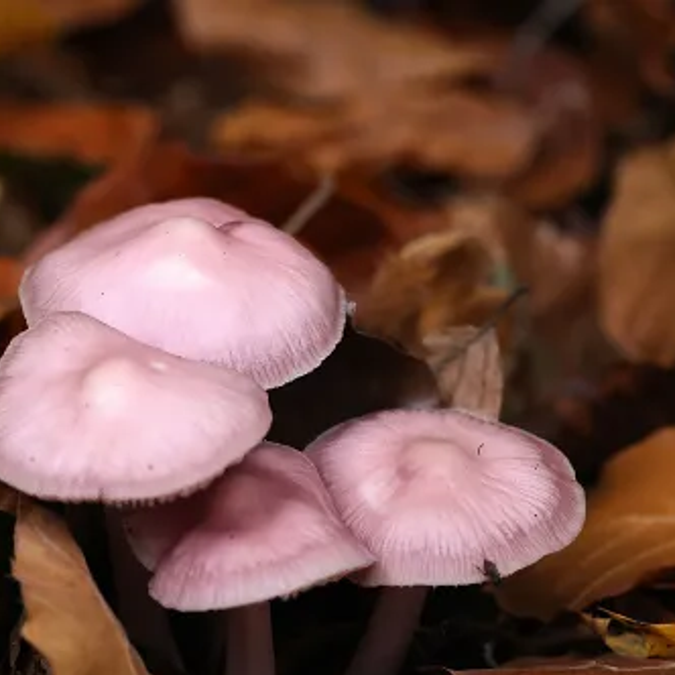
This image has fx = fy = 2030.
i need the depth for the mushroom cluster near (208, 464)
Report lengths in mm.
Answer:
around 229 mm
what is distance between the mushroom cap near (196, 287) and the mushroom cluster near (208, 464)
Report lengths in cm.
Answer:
around 2.7 cm
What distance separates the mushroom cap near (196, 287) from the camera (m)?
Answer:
around 0.245 m
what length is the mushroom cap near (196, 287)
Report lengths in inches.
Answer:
around 1.5 in
